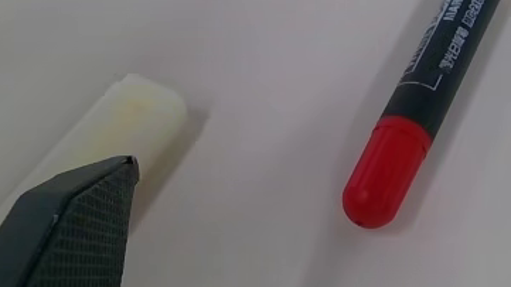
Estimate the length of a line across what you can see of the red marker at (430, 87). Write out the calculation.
Actual size: about 1.8 cm
Opposite edges: (403, 74), (452, 98)
Size in the image = sqrt((452 - 403)^2 + (98 - 74)^2) = 55 px
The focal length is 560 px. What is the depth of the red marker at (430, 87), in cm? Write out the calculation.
Depth = focal length * actual size / size in the image = 560 * 1.8 / 55 = 18.3 cm
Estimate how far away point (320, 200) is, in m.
0.171
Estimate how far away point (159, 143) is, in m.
0.181
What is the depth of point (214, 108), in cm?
19.0
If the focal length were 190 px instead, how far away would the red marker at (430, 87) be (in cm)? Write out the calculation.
Depth = focal length * actual size / size in the image = 190 * 1.8 / 55 = 6.2 cm
